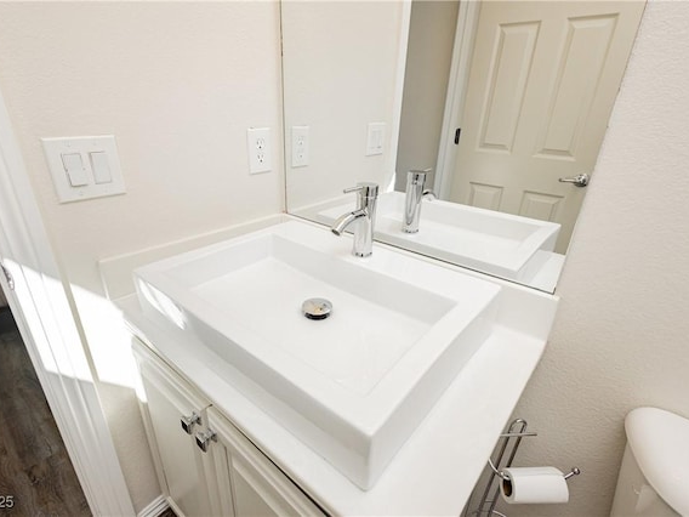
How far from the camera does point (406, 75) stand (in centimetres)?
99

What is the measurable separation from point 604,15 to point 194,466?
49.4 inches

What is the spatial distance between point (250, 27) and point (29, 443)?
1845mm

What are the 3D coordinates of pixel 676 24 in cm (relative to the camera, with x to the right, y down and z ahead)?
(50, -35, 56)

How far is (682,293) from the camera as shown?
648 mm

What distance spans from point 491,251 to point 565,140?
0.92 ft

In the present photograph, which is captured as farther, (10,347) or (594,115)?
(10,347)

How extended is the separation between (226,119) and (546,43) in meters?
0.77

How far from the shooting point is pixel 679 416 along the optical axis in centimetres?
70

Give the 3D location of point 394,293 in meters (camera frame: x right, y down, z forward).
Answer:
(0.12, 0.08, 0.84)

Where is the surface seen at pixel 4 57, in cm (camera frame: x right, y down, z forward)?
(-61, -36, 63)

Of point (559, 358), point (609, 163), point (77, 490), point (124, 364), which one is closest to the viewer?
point (609, 163)

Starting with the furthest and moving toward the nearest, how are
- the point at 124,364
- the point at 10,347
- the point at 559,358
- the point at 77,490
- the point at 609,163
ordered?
1. the point at 10,347
2. the point at 77,490
3. the point at 124,364
4. the point at 559,358
5. the point at 609,163

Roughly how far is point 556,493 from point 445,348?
1.23ft

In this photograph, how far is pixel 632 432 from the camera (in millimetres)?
692

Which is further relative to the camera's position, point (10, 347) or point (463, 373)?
point (10, 347)

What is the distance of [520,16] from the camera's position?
0.77 metres

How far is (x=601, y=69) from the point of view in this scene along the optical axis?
67cm

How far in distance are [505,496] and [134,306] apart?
36.2 inches

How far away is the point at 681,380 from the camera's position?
689mm

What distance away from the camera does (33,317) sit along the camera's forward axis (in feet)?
2.66

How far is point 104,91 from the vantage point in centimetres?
75

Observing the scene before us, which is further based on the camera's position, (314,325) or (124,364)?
(124,364)
